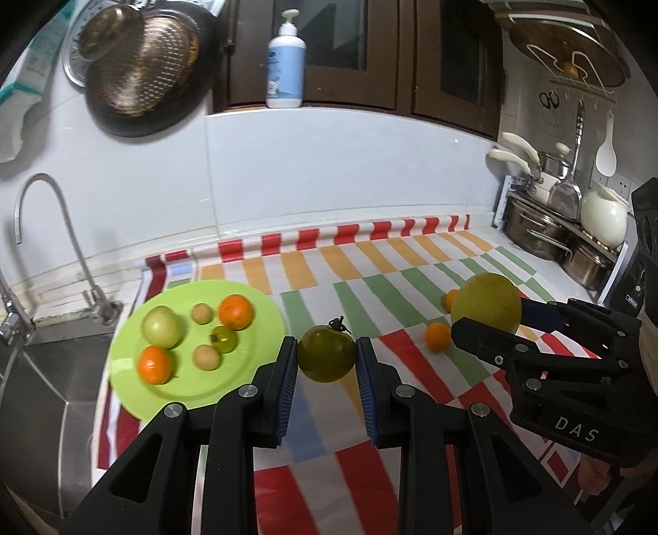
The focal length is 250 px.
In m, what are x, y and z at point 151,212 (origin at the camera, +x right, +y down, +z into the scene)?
(-0.288, -0.112, 0.336)

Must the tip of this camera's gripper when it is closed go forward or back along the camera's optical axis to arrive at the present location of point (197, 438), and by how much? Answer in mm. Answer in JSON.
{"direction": "back", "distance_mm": 71}

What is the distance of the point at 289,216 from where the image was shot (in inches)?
17.14

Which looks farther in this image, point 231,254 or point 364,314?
point 231,254

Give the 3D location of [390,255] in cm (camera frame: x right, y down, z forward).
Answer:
(11.9, -4.5, 45.1)

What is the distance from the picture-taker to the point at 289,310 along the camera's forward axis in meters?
0.32

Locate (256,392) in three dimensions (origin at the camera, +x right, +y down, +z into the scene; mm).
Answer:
(-22, 36, 72)

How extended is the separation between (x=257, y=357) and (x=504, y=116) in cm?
87.3

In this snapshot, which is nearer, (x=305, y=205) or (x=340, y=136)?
(x=340, y=136)

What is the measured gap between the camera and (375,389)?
2.98 inches

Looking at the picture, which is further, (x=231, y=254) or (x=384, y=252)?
(x=384, y=252)

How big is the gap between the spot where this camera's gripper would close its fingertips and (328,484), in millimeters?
131

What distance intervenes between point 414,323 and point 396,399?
25.9 cm

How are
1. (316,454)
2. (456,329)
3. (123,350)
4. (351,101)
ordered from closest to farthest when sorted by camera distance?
(456,329) → (316,454) → (123,350) → (351,101)

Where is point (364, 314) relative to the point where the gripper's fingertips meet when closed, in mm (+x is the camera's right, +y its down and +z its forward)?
(50, 10, 192)

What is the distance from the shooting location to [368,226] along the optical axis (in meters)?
0.47

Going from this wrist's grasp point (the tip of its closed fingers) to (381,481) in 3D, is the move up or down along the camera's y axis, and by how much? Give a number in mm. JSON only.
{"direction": "down", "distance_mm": 130}

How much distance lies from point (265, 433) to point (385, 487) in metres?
0.17

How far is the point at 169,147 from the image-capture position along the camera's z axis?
29.2 cm

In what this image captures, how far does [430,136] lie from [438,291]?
0.32 m

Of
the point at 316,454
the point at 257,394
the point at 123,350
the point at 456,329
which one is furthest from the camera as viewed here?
the point at 123,350

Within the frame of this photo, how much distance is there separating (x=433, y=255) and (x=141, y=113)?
21.58 inches

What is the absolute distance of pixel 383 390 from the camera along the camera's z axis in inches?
2.95

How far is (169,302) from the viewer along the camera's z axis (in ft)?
0.99

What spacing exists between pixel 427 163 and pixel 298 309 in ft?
1.32

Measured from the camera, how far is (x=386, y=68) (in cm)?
37.5

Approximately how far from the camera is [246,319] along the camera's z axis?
0.27m
